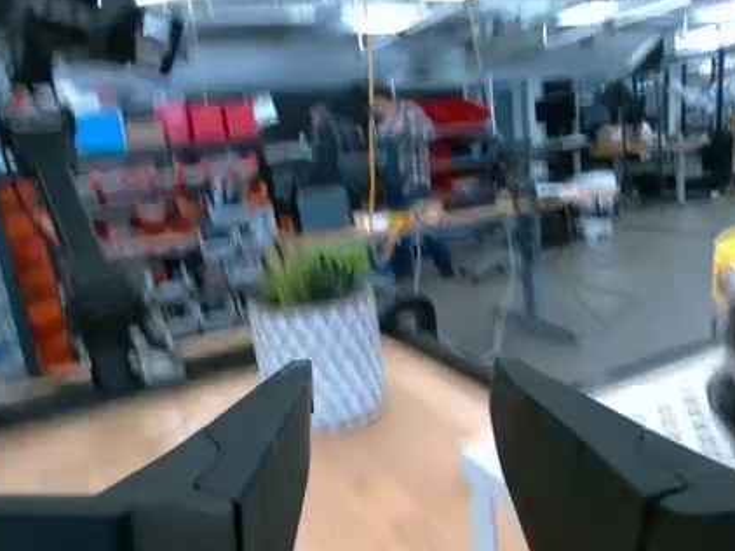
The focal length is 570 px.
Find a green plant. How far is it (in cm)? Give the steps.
Position in the image: (317, 274)
Endpoints: (263, 280), (368, 268)
Size in pixels = sqrt((368 - 263)^2 + (280 - 268)^2) = 106 px
True size: about 10.7 cm
Distance = focal length * true size / size in pixels = 570 * 10.7 / 106 = 57.5 cm
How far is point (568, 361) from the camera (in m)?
2.73
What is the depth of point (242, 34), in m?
4.69
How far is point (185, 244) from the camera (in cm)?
237.8
